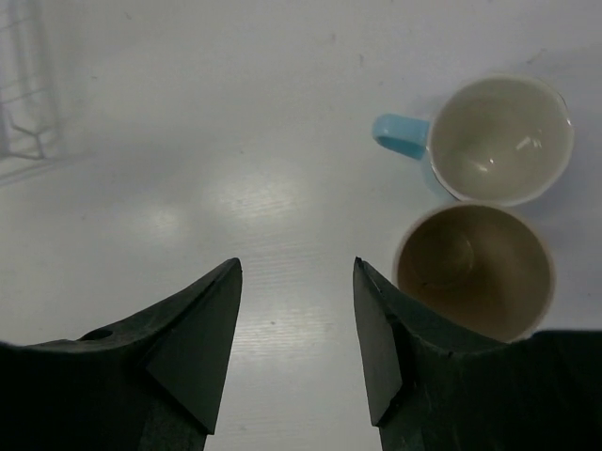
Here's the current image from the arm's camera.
(1) Quick one: lateral offset from the jaws to the beige cup at (468,260)?
Solution: right by 147 millimetres
(2) If the hand keeps moving straight where it points, how far until the fingertips are level with the beige cup at (468,260)?
Solution: 104 millimetres
